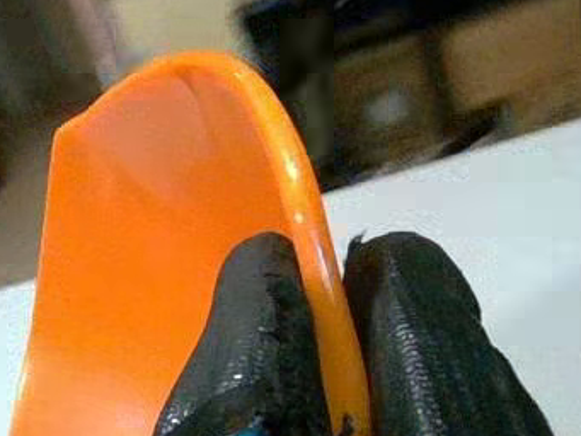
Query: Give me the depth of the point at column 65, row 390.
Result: 20.9 cm
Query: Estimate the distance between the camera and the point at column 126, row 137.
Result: 16.5 cm
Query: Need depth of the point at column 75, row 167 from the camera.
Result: 18.2 cm
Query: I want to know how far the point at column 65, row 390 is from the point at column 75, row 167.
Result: 7.1 cm
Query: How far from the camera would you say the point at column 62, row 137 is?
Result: 17.9 cm
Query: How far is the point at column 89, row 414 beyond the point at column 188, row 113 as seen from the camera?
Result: 6.5 cm
